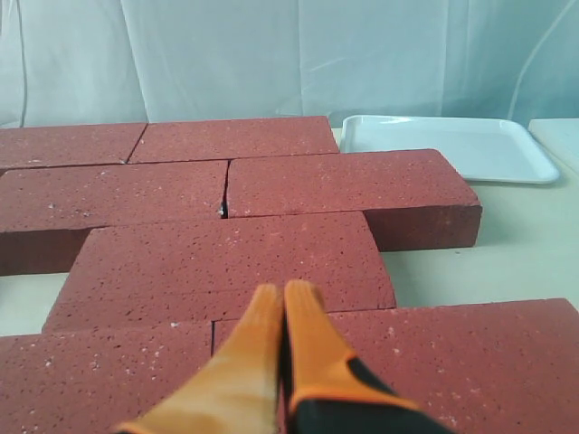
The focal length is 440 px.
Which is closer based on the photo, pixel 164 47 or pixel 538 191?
pixel 538 191

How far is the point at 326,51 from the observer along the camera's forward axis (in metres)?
0.679

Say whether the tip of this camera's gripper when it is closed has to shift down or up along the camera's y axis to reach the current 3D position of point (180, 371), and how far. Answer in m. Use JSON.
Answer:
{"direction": "down", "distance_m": 0.069}

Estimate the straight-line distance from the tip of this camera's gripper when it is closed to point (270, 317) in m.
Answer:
0.025

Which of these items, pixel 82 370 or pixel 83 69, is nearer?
pixel 82 370

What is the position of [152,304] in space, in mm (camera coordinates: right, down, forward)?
(-93, 73, 308)

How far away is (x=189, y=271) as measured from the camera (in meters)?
0.336

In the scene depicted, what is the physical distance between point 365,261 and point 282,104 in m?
0.436

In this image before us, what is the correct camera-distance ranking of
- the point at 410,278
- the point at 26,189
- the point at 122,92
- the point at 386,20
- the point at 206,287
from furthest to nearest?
1. the point at 122,92
2. the point at 386,20
3. the point at 26,189
4. the point at 410,278
5. the point at 206,287

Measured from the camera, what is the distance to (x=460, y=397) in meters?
0.245

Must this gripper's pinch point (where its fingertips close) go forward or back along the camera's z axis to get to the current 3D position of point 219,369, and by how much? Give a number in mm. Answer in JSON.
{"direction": "back", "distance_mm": 44}

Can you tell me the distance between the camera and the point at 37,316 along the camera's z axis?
37.2 cm

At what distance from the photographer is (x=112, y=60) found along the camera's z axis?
2.247 feet

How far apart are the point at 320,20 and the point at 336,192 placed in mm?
341

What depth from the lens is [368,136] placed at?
66.7 cm

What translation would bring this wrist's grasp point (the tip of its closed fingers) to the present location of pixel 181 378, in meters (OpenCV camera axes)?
(-0.060, 0.071, 0.137)

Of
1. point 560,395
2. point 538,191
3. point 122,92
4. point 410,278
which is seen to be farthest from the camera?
point 122,92

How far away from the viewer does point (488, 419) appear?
23.4cm

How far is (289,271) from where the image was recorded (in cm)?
33.3

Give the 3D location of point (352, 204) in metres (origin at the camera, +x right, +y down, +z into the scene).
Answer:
(0.059, 0.006, 0.411)

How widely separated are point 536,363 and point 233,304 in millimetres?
188

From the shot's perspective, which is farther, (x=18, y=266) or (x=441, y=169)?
(x=441, y=169)

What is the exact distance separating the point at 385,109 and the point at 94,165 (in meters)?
0.451

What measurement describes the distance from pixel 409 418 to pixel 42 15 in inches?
29.77

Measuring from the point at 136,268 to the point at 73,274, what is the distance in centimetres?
4.6

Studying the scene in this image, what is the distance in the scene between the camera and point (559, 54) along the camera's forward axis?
68.3cm

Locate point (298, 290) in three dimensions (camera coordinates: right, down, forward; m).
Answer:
(0.003, 0.023, 0.111)
